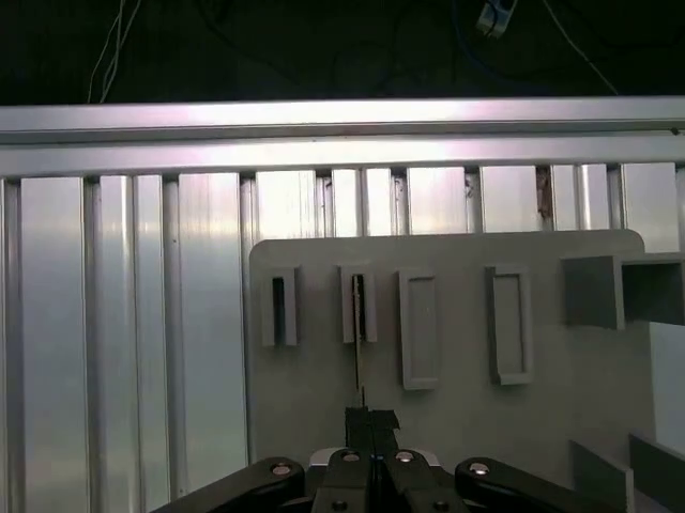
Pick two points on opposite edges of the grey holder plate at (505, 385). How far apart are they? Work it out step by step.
Real span ≈ 21.0 cm
Opposite edges: (248, 367), (649, 356)
Apparent span = √((649 - 248)² + (367 - 356)²) = 401 px
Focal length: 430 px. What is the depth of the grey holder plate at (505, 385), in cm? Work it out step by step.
Distance from the camera = focal length × real span / apparent span = 430 × 21.0 / 401 = 22.5 cm
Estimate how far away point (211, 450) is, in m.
0.21
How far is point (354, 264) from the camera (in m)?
0.21
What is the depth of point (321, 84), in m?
1.06
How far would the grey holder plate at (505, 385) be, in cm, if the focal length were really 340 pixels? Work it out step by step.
Distance from the camera = focal length × real span / apparent span = 340 × 21.0 / 401 = 17.8 cm
